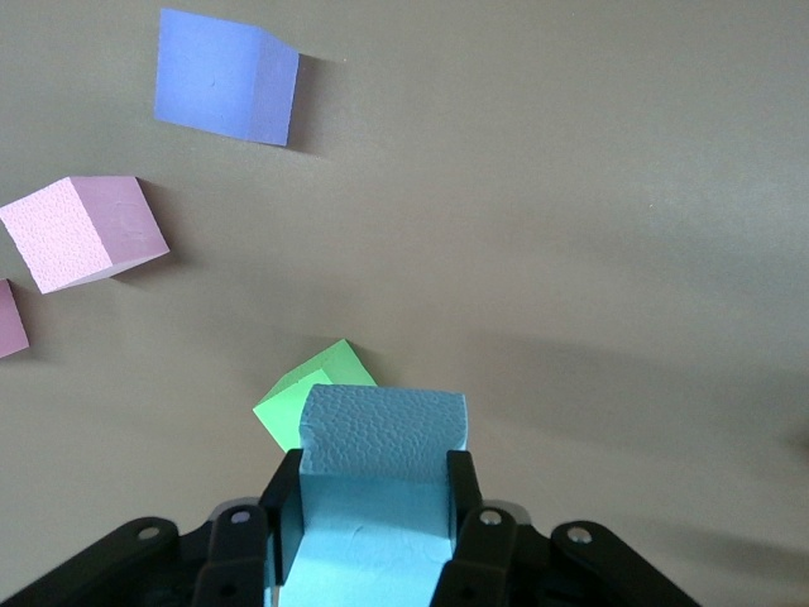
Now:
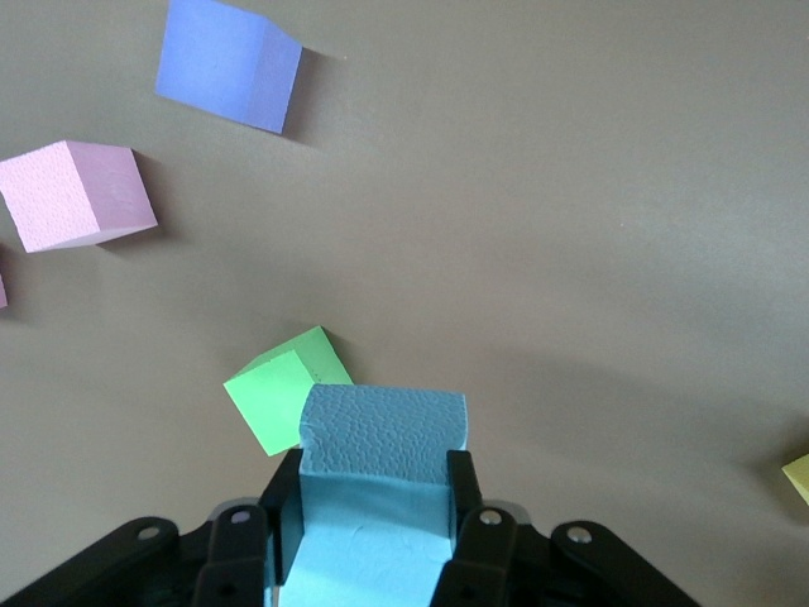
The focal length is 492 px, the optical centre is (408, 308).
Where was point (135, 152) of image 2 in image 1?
[140, 180]
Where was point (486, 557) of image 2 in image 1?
on the gripper
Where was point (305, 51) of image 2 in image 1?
[302, 57]
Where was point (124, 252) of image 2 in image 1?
[139, 282]
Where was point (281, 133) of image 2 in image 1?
[286, 145]
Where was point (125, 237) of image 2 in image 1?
[138, 267]
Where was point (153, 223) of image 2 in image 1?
[165, 250]
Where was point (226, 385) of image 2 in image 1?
[256, 409]
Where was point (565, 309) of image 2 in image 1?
[598, 298]
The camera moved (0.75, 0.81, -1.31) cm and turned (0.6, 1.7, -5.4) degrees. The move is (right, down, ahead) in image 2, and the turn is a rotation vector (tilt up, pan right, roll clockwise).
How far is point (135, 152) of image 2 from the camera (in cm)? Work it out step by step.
Same point in image 1: (140, 180)
Lens distortion: small
Corrected for the turn = (140, 180) rotated by (-0.6, -1.7, 5.4) degrees = (135, 158)
Disparity in y = 158 - 152 = 6 px, too small to triangulate
Estimated depth ≈ 36.8 cm
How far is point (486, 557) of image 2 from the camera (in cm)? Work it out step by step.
Same point in image 1: it moves with the camera, so can't triangulate
Estimated depth ≈ 9.8 cm
